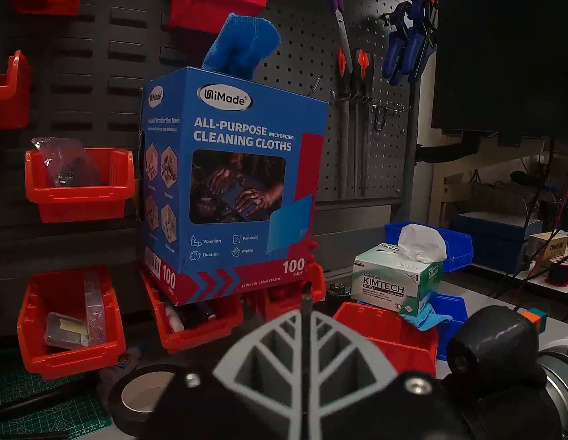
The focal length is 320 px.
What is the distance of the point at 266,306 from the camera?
43.0 centimetres

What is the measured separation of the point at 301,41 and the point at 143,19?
0.936 feet

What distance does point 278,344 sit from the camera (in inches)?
3.85

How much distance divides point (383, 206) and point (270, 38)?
1.960 feet

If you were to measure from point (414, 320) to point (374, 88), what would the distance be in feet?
1.69

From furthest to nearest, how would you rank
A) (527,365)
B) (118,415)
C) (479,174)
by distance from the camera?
(479,174), (118,415), (527,365)

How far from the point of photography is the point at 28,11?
34.5cm

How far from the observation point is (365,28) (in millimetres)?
673

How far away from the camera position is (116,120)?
453mm

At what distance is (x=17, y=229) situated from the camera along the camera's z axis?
1.336ft

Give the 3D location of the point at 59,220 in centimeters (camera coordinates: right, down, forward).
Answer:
(-23.5, -0.1, 32.1)

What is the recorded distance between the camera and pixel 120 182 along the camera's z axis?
355 mm

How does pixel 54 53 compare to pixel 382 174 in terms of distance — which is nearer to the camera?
pixel 54 53

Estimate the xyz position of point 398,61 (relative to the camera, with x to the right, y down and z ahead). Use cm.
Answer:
(24.7, -34.7, 66.5)

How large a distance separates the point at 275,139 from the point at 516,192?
1075 mm

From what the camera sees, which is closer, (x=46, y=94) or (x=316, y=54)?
(x=46, y=94)

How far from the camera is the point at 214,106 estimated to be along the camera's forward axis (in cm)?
30.7

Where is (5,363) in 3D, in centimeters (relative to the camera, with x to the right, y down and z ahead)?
(-44.5, 22.2, 43.2)

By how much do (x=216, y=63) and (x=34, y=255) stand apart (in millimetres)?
364

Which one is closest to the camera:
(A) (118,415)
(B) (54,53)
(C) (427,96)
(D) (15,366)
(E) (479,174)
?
(A) (118,415)

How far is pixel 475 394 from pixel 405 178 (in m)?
0.75

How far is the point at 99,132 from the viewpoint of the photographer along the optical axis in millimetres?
443
